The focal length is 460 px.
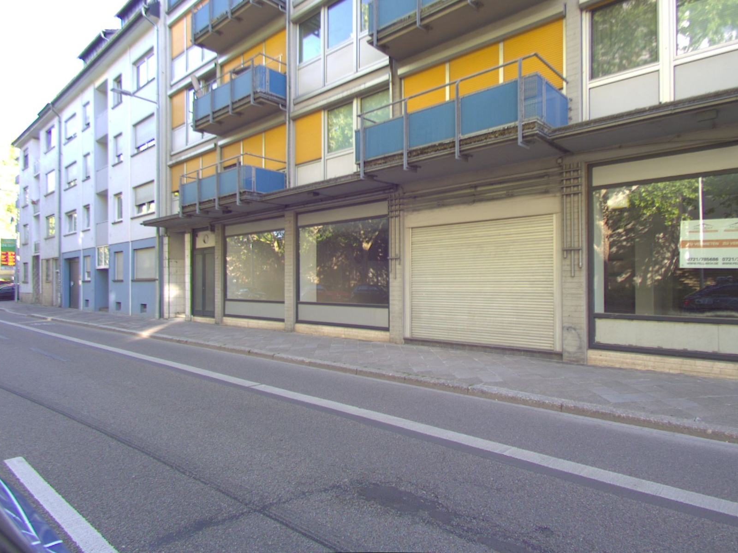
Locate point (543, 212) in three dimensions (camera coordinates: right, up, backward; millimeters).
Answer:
(3181, 1129, -8287)

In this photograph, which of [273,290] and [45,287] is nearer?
[273,290]

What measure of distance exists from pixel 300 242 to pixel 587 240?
7927 millimetres

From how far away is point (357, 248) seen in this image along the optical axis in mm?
20750

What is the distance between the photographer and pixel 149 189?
20171 mm

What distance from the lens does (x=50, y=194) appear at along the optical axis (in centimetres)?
3143

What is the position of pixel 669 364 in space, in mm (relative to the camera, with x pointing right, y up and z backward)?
(4592, -1312, -6926)

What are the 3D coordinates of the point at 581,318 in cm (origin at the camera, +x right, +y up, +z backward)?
(361, -68, -770)

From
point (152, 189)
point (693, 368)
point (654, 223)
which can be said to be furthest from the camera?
point (152, 189)

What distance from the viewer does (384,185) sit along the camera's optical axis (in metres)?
10.4

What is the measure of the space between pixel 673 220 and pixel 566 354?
24.6ft

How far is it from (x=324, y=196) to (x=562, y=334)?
6522 millimetres

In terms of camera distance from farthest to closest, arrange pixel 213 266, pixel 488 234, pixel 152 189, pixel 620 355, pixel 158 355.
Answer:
pixel 152 189 > pixel 213 266 > pixel 158 355 > pixel 488 234 > pixel 620 355

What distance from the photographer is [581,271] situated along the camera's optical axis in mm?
7711

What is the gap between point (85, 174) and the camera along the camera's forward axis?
2646 centimetres

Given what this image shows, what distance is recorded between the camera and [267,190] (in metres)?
12.8

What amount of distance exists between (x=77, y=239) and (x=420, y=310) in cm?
2478

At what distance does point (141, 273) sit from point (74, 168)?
1214 cm

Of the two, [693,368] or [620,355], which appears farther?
[620,355]

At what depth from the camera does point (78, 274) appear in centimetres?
2799

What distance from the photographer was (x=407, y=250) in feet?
34.2

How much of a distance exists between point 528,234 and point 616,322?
2.12 metres

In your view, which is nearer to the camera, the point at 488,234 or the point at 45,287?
the point at 488,234
